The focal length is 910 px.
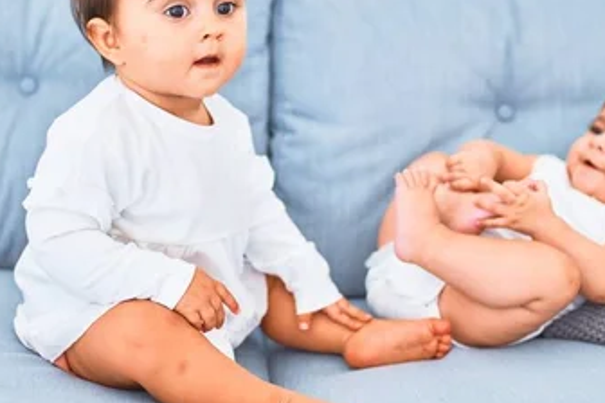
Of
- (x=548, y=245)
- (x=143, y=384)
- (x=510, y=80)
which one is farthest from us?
(x=510, y=80)

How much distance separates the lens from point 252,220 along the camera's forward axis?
4.44ft

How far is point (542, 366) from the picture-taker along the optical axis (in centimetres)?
120

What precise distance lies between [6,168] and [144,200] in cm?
36

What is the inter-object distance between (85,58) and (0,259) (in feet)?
1.16

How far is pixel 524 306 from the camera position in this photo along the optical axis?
1.25m

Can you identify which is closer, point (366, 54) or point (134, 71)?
point (134, 71)

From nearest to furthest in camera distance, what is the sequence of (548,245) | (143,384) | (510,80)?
(143,384) → (548,245) → (510,80)

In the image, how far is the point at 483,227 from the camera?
134 centimetres

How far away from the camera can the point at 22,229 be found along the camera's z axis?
1441mm

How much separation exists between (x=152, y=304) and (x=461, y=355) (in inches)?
17.1

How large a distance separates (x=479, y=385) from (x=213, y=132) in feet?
1.55

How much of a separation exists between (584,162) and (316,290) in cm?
47

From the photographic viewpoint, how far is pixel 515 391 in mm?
1095

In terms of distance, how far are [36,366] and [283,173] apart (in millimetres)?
534

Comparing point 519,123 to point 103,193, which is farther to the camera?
point 519,123

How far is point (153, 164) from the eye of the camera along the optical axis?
1183mm

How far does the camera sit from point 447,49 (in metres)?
1.51

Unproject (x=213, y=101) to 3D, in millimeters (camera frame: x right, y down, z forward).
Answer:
(-131, -147, 1336)

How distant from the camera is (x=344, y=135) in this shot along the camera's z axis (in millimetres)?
1475

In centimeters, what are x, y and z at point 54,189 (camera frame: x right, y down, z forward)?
(-30, -1, 110)

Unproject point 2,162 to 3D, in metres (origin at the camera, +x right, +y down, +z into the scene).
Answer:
(-0.48, -0.06, 1.44)
